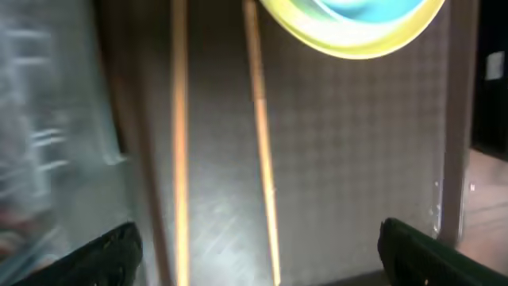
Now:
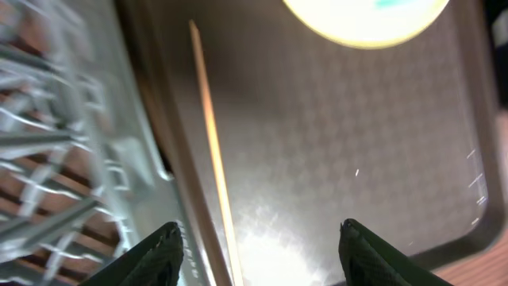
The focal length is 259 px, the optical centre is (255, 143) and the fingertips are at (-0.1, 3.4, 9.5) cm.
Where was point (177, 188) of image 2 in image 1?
[128, 174]
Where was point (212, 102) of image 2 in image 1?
[188, 72]
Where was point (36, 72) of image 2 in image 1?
out of view
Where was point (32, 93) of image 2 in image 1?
out of view
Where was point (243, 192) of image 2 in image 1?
[203, 186]
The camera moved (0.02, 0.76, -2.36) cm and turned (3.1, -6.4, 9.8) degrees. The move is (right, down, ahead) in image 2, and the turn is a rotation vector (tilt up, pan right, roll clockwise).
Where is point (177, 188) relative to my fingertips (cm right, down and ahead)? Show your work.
Match in image 1: (128, 174)
Lens distortion: small
Corrected for the turn = (128, 174) rotated by (-3.1, 6.4, -9.8) degrees = (169, 205)
Shift in y = 205 − 188 = 17 px
Pixels from centre = 205 − 143 = 62 px
Depth = (focal length × move down − pixels from centre × move ahead) ÷ shift = (259 × 0.76 − 62 × (-2.36)) ÷ 17 = (196.84 − (-146.32)) ÷ 17 = 343.16 ÷ 17 = 20.2 cm
Right of the camera = (x − centre x) × depth ÷ focal length = (177 − 255) × 20.2 ÷ 259 = -6.1 cm
Down from the camera = (y − centre y) × depth ÷ focal length = (188 − 143) × 20.2 ÷ 259 = 3.5 cm
From the fingertips = (right, down, depth) − fingertips = (-6.1, 3.5, 20.2) − (-0.1, 3.4, 9.5) = (-6.0, 0.1, 10.7) cm
If I closed now, would that point be between the fingertips? no
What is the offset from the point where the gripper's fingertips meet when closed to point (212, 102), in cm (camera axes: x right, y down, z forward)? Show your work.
Match in image 1: (188, 72)
Lens distortion: small
Corrected for the turn = (188, 72) rotated by (-3.1, 6.4, -9.8) degrees = (209, 98)
Shift in y = 98 − 102 = -4 px, too small to triangulate
Depth ≈ 22.1 cm
Right of the camera = (x − centre x) × depth ÷ focal length = (212 − 255) × 22.1 ÷ 259 = -3.7 cm
Down from the camera = (y − centre y) × depth ÷ focal length = (102 − 143) × 22.1 ÷ 259 = -3.5 cm
From the fingertips = (right, down, depth) − fingertips = (-3.7, -3.5, 22.1) − (-0.1, 3.4, 9.5) = (-3.6, -6.9, 12.6) cm
If I closed now, would that point be between the fingertips? no
